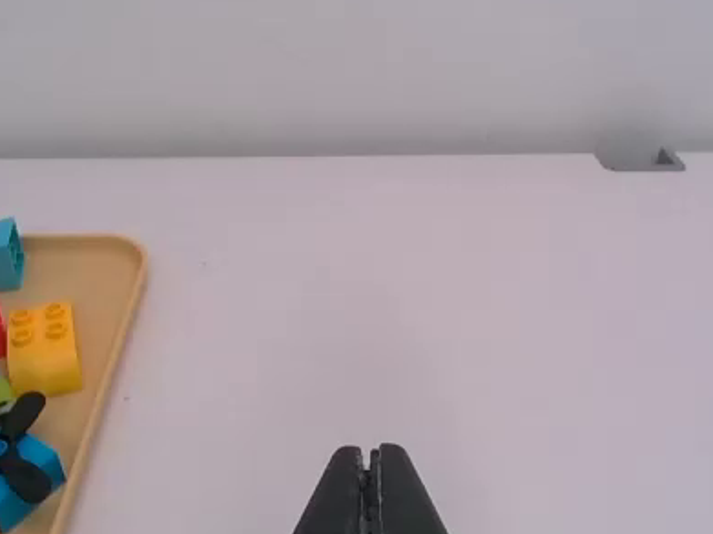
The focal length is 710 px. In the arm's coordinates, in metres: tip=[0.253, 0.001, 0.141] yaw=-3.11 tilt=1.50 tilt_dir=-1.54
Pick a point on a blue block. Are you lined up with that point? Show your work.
Blue block: pixel (10, 509)
Going straight down, the gripper lands: below the image
Error right in the image ≈ -0.141 m
Error up in the image ≈ 0.123 m
Image right, in the arm's axes = (cos(yaw), sin(yaw)) = (cos(-3.11), sin(-3.11)) = (-1.000, -0.032)
Image up, in the arm's axes = (-sin(yaw), cos(yaw)) = (0.032, -1.000)
Move = error right × image right + error up × image up = -0.141 × (-1.000, -0.032) + 0.123 × (0.032, -1.000) = (0.145, -0.118) m
New position = tip + move = (0.253, 0.001) + (0.145, -0.118) = (0.398, -0.117) m
Length of the move = √(0.145² + (-0.118)²) = 0.187 m
Lined up (within 0.02 m)? 0.187 ≥ 0.02, so no
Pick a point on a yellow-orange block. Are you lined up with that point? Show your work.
Yellow-orange block: pixel (42, 341)
Going straight down, the gripper lands: below the image
Error right in the image ≈ -0.159 m
Error up in the image ≈ 0.212 m
Image right, in the arm's axes = (cos(yaw), sin(yaw)) = (cos(-3.11), sin(-3.11)) = (-1.000, -0.032)
Image up, in the arm's axes = (-sin(yaw), cos(yaw)) = (0.032, -1.000)
Move = error right × image right + error up × image up = -0.159 × (-1.000, -0.032) + 0.212 × (0.032, -1.000) = (0.166, -0.207) m
New position = tip + move = (0.253, 0.001) + (0.166, -0.207) = (0.419, -0.206) m
Length of the move = √(0.166² + (-0.207)²) = 0.265 m
Lined up (within 0.02 m)? 0.265 ≥ 0.02, so no
